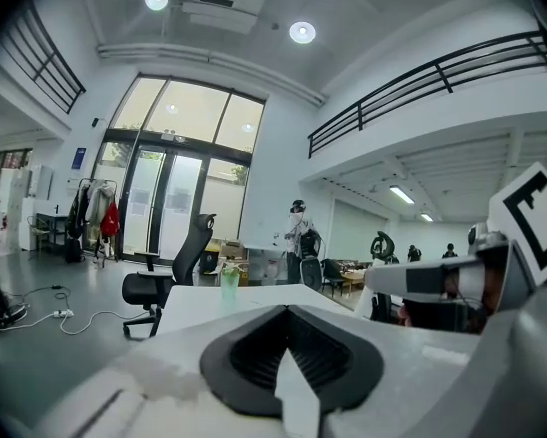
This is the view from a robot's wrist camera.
Prompt: Can you measure pixel (259, 121) to pixel (404, 160) (metres)?
Response: 3.2

Prompt: Can you measure pixel (188, 271) to pixel (261, 277) (metres)?
Response: 1.9

Prompt: Can you measure pixel (148, 222) to pixel (378, 145) (metres)?
Response: 4.2

Prompt: Which one is deeper in the image, pixel (188, 271) or pixel (404, 160)?
Response: pixel (404, 160)

Prompt: Please report the distance between the lens and pixel (328, 92). Give it in metres.
Response: 3.1

Prompt: Tell me the distance from the viewpoint to pixel (378, 145). Give it in metres.
Response: 1.8

